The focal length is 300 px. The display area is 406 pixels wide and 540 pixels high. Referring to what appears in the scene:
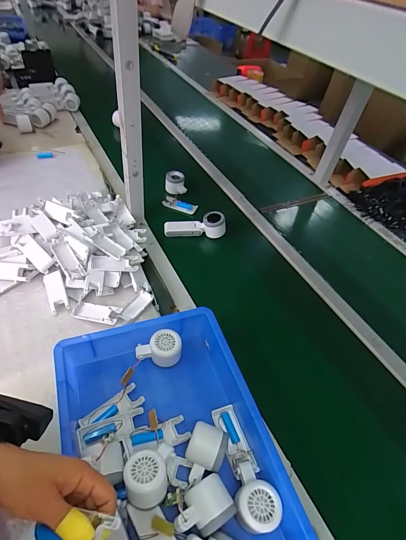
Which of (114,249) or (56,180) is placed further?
(56,180)

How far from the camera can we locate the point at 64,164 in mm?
990

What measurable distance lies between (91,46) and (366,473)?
8.636 feet

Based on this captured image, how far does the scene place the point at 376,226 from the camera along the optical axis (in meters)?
0.992

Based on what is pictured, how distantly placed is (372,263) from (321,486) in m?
0.560

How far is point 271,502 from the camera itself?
395 millimetres

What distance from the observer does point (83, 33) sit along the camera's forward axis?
2.119 metres

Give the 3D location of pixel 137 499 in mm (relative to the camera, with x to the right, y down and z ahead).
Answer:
(-88, 305, 377)

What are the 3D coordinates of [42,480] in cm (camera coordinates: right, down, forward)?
(-14.7, 19.2, 25.4)

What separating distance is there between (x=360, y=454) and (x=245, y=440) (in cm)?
21.2

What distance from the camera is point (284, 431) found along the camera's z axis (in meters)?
0.557

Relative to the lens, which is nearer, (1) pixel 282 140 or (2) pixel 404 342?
(2) pixel 404 342

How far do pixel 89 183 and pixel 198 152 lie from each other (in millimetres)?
440

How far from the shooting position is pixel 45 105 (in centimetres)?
117.5

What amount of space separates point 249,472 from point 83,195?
78.9cm

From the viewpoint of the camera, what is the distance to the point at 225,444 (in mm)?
444

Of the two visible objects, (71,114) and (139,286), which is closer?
(139,286)

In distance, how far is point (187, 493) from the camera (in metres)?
0.398

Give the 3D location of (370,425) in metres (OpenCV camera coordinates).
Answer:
(0.296, 0.279, 0.543)

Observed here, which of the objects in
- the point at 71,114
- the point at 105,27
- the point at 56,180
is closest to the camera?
the point at 56,180

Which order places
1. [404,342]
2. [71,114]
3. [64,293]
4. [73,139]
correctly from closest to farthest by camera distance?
[64,293] → [404,342] → [73,139] → [71,114]

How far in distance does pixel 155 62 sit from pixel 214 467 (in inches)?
85.45

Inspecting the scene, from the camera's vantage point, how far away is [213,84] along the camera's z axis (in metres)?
1.736
